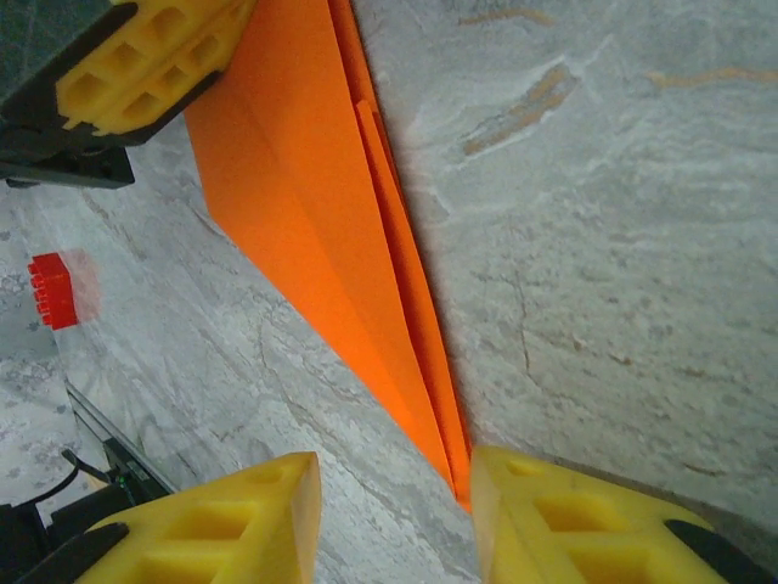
To get the orange paper seen at [298, 173] straight ahead of the gripper, up or down in its camera view? -> Up.
How far forward is the orange paper seen at [298, 173], measured from the fingertips along where the gripper points? [inches] -> Roughly 2.4 inches.
Could you work out how far sideways the hand has to go to line up with the orange paper seen at [298, 173]? [inches] -> 1.0 inches left.
